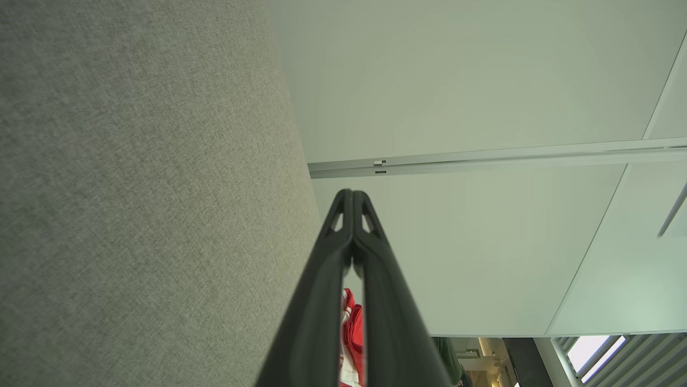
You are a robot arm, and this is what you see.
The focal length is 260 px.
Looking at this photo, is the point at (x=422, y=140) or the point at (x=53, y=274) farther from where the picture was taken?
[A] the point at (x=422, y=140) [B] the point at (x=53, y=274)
[A] the point at (x=422, y=140)
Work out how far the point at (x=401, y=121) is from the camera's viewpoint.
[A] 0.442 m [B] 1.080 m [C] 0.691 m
[C] 0.691 m
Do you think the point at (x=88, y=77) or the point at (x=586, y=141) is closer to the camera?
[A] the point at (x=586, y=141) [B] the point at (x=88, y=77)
[B] the point at (x=88, y=77)
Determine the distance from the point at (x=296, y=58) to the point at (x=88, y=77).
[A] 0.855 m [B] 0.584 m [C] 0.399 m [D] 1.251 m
[B] 0.584 m
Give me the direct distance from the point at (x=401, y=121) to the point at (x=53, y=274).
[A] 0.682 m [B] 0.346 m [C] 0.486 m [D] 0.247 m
[A] 0.682 m
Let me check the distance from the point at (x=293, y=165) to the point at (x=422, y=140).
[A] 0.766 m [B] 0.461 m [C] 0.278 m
[B] 0.461 m
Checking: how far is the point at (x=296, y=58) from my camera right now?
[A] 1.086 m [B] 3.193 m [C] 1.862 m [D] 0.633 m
[D] 0.633 m
